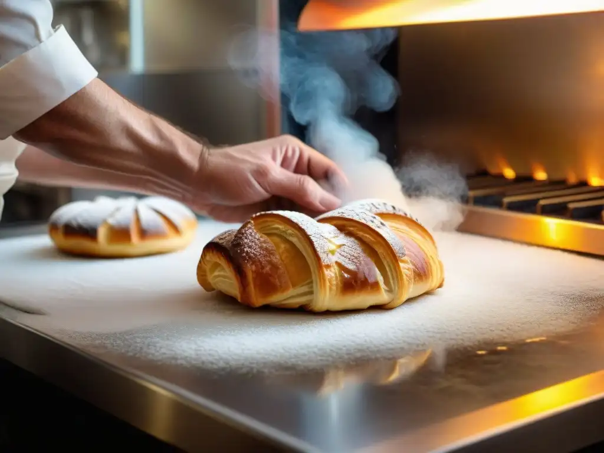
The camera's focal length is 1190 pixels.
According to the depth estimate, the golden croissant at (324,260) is 72.8 cm from the camera.
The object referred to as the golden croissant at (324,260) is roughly 15.0 cm long.
